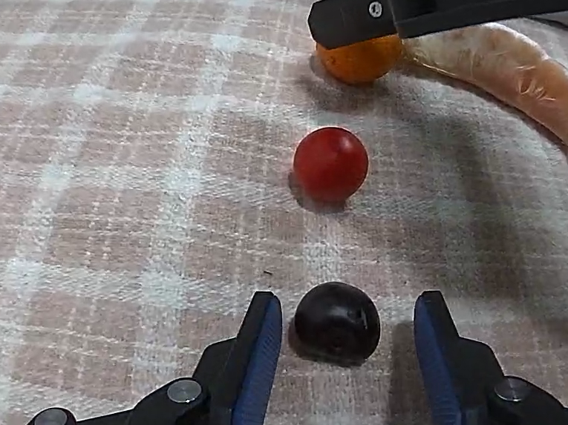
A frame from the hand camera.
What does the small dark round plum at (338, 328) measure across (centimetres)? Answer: 2 centimeters
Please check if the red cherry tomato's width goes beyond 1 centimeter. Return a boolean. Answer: true
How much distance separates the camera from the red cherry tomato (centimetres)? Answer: 15 centimeters
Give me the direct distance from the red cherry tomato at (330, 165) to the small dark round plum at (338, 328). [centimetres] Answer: 5 centimeters
